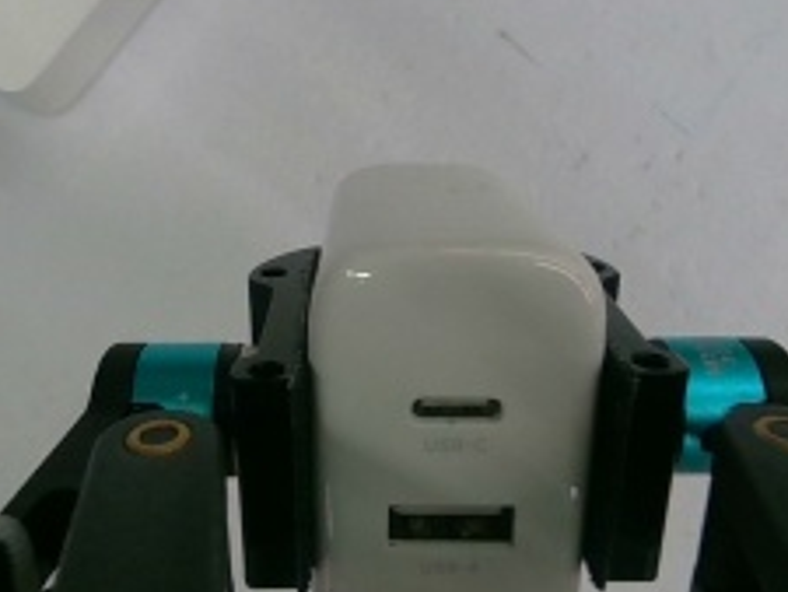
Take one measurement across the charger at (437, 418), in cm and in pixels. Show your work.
Physical size ≈ 2.9 cm
Opposite edges: (316, 418), (590, 418)
Size in pixels = 590 - 316 = 274 px
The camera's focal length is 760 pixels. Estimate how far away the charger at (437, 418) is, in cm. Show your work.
Depth = focal length * physical size / size in pixels = 760 * 2.9 / 274 = 8.0 cm
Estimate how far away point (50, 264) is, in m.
0.225
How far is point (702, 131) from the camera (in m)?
0.230
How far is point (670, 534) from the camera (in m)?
0.229
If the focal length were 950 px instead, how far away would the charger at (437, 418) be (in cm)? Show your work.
Depth = focal length * physical size / size in pixels = 950 * 2.9 / 274 = 10.1 cm
